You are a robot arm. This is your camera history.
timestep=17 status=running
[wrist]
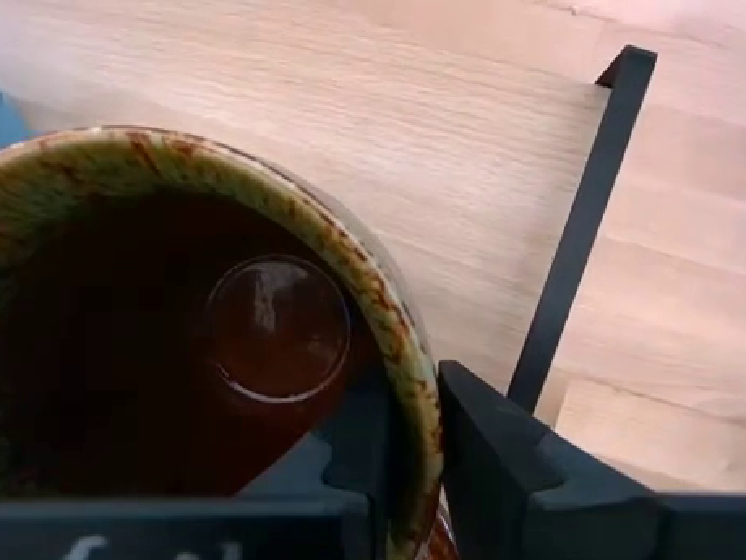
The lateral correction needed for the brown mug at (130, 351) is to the left.
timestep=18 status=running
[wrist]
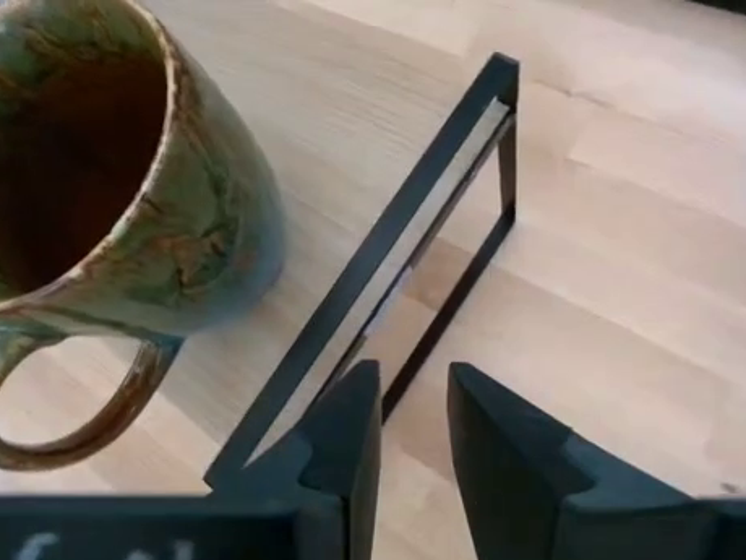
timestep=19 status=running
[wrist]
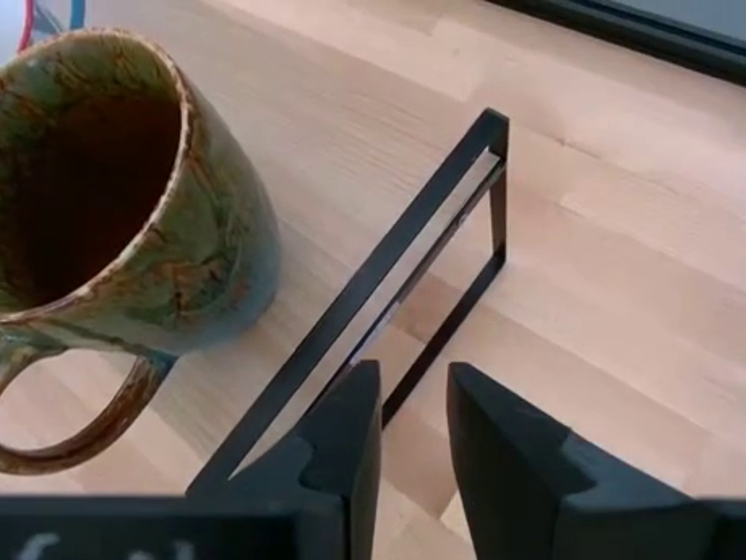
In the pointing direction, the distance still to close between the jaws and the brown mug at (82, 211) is one hundred twenty-one millimetres.
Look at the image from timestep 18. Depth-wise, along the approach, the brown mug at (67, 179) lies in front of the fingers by one hundred ten millimetres.
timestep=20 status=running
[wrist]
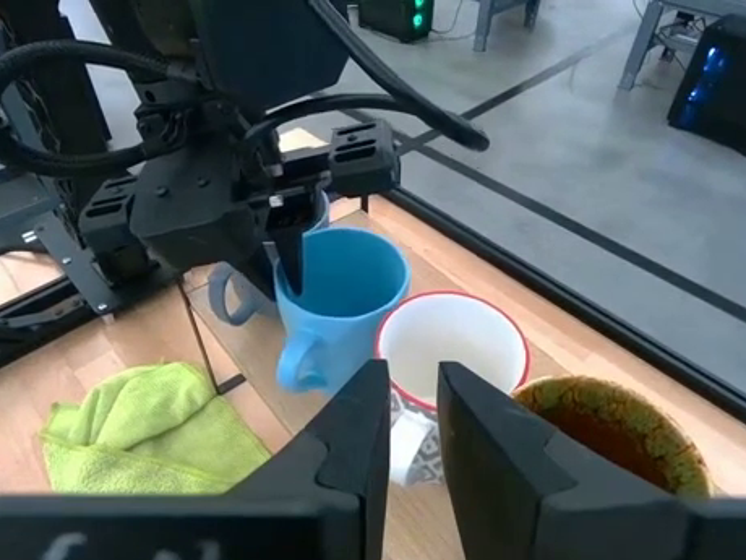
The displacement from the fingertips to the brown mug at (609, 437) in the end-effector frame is one hundred fourteen millimetres right, one hundred thirteen millimetres down and one hundred thirty-four millimetres forward.
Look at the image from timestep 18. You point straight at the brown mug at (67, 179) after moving one hundred twenty-nine millimetres left and twenty-five millimetres up.
